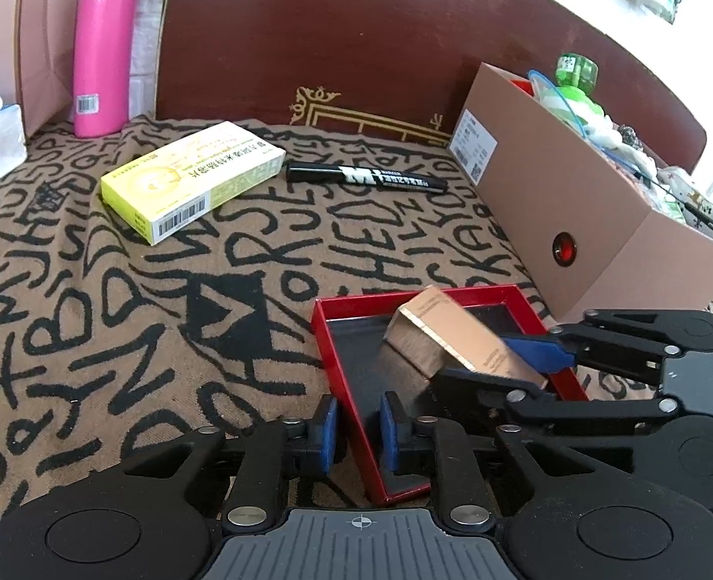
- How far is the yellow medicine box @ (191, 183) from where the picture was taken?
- Roughly 8.6 in.
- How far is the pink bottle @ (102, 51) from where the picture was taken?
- Roughly 9.8 in.
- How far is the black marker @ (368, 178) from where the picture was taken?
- Roughly 11.9 in.
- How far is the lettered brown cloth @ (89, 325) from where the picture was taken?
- Roughly 6.3 in.
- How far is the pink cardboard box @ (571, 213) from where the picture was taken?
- Roughly 9.7 in.
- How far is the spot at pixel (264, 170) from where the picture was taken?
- Roughly 10.3 in.
